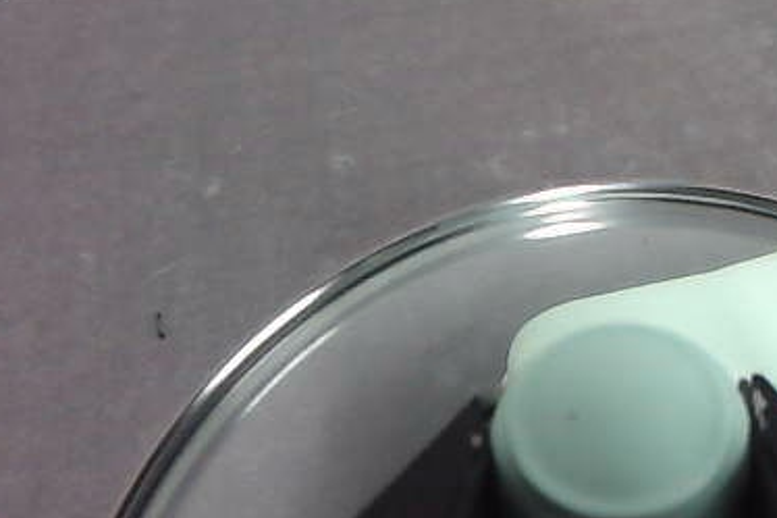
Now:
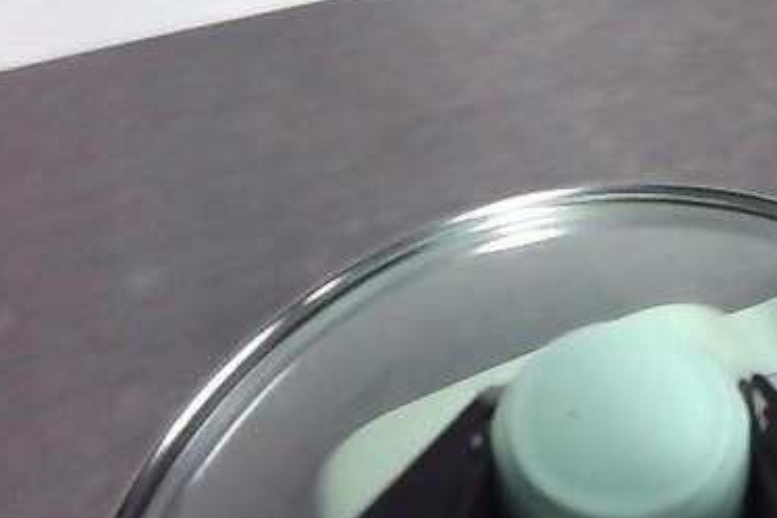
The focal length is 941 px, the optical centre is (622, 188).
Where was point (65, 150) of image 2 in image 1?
[271, 40]
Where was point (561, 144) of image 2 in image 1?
[730, 78]
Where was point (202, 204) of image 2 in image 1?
[392, 102]
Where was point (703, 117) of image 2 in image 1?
out of view
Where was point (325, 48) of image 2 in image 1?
out of view
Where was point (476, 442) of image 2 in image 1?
on the gripper
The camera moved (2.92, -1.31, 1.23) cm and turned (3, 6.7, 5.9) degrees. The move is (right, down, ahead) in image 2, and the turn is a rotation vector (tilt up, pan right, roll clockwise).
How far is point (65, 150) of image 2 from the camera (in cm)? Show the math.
Same point in image 1: (271, 40)
Lens distortion: small
Corrected for the turn = (271, 40) rotated by (-3, -6.7, -5.9) degrees = (130, 128)
Shift in x = 130 - 65 = 65 px
Pixels from centre = 130 - 622 = -492 px
Depth = (focal length * move right - pixels from centre * move ahead) / shift = (941 * 2.92 - (-492) * 1.23) / 65 = (2747.72 - (-605.16)) / 65 = 3352.88 / 65 = 51.6 cm
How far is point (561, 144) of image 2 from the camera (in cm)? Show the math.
Same point in image 1: (730, 78)
Lens distortion: small
Corrected for the turn = (730, 78) rotated by (-3, -6.7, -5.9) degrees = (610, 123)
Shift in x = 610 - 561 = 49 px
Pixels from centre = 610 - 622 = -12 px
Depth = (focal length * move right - pixels from centre * move ahead) / shift = (941 * 2.92 - (-12) * 1.23) / 49 = (2747.72 - (-14.76)) / 49 = 2762.48 / 49 = 56.4 cm
